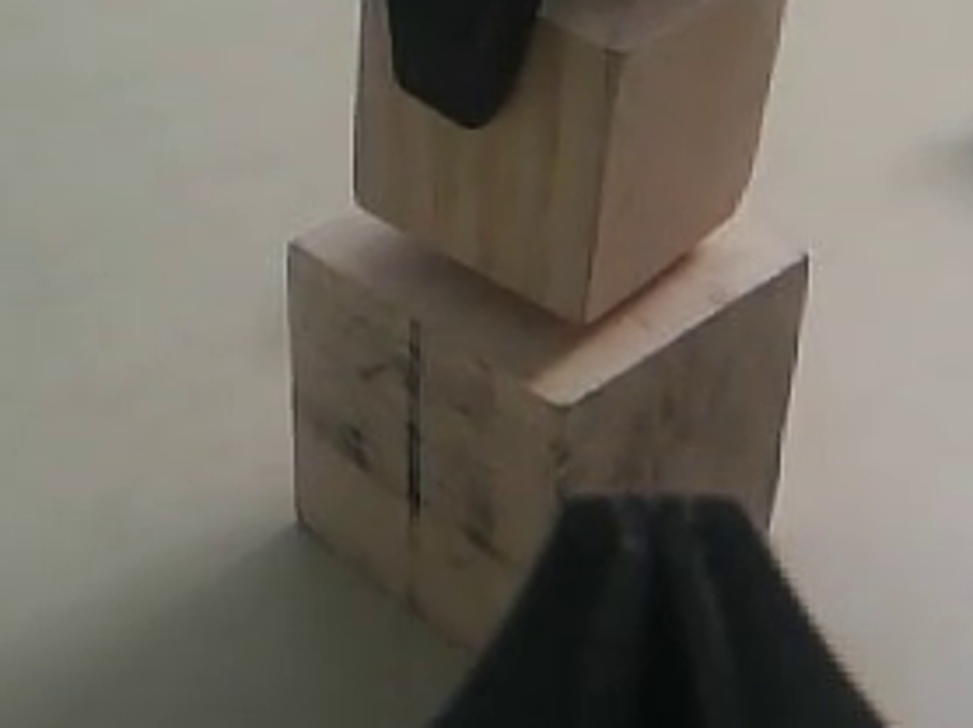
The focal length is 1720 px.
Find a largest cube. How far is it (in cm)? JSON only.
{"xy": [460, 407], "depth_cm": 34.3}
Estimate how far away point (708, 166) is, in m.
0.341
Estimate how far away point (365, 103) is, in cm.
32.5
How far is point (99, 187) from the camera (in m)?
0.521
